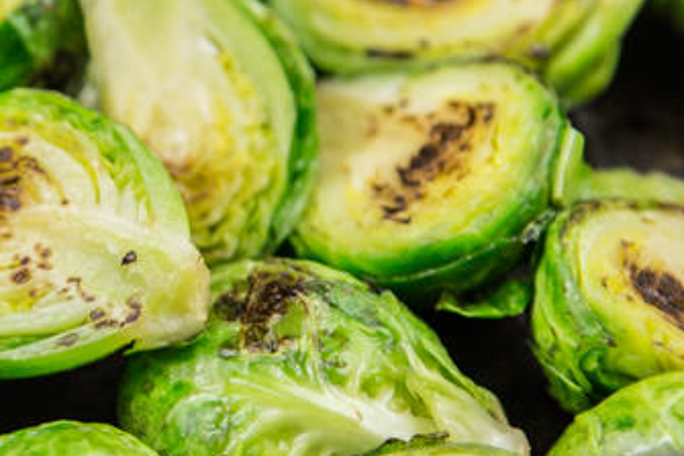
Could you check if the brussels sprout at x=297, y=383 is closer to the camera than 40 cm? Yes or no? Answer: yes
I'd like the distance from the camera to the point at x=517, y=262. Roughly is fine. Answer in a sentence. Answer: From the viewpoint of this photo, the point at x=517, y=262 is 32 cm away.
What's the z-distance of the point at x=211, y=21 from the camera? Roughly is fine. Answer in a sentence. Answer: The camera is separated from the point at x=211, y=21 by 32 cm.
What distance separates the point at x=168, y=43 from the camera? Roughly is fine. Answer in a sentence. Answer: The camera sees the point at x=168, y=43 at a depth of 32 cm.
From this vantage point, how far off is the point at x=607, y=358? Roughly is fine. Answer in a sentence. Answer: The point at x=607, y=358 lies at roughly 31 cm from the camera.
